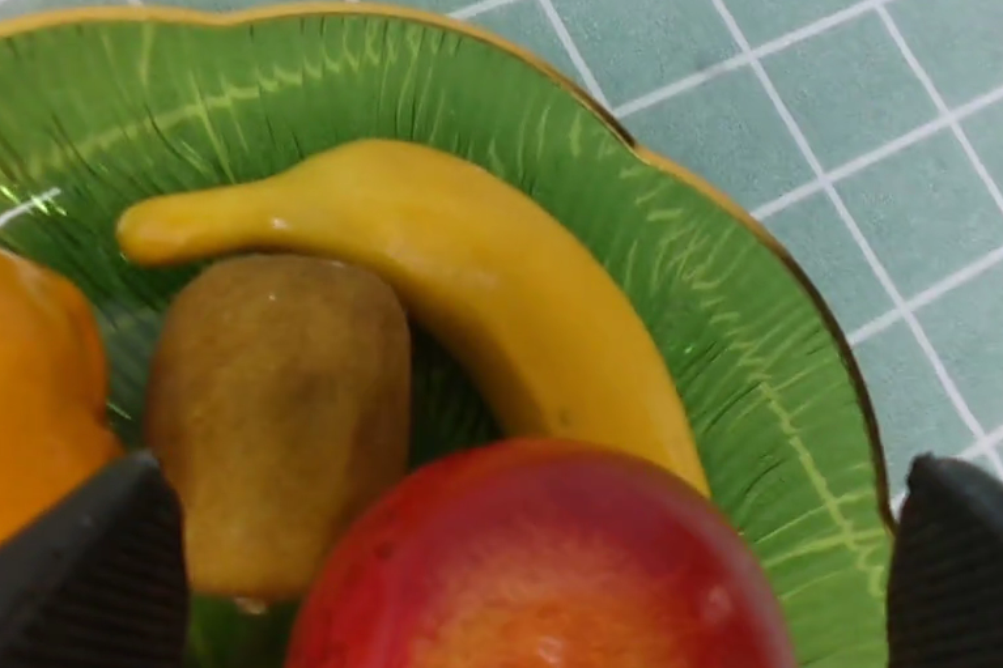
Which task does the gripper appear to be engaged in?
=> Reaching for fruit in a dish
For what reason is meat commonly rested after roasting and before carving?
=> Resting allows the meat to retain more of its juices when it is carved.
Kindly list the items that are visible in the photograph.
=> Banana, brown kiwi-like fruit, round red fruit, orange item, green dish, gripper fingers
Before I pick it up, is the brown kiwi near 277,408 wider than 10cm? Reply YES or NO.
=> NO
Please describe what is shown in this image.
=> A green leaf-patterned dish holding several pieces of fruit rests on a pale green surface with a white grid, with two dark gripper fingers visible at the lower edges.
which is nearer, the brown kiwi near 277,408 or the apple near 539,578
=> The apple
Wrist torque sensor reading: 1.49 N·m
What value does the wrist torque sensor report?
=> 1.49 N·m
